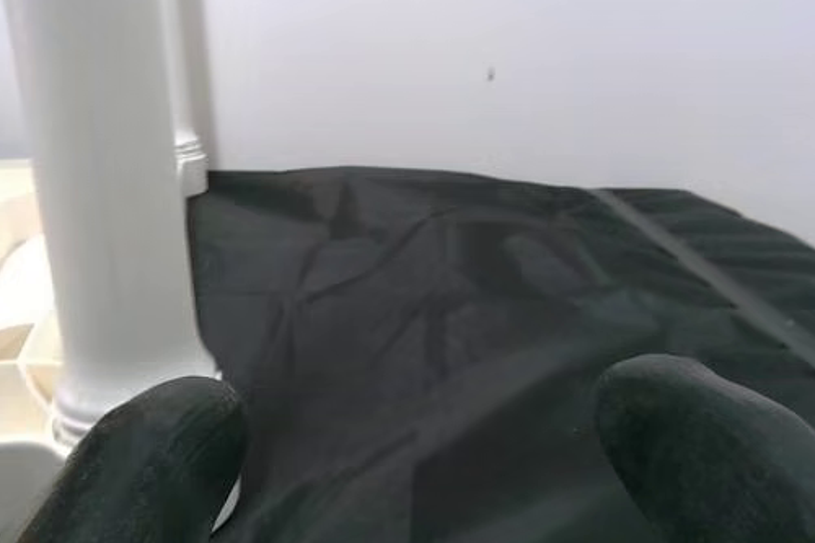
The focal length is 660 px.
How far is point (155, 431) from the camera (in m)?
0.076
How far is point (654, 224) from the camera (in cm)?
57.4
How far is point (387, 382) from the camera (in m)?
0.264
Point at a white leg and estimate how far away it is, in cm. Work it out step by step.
Position in the image: (80, 2)
Opposite edges: (37, 193), (176, 177)
Size in pixels = sqrt((176 - 37)^2 + (193 - 177)^2) = 140 px
Physical size ≈ 3.8 cm
Depth = focal length * physical size / size in pixels = 660 * 3.8 / 140 = 17.9 cm
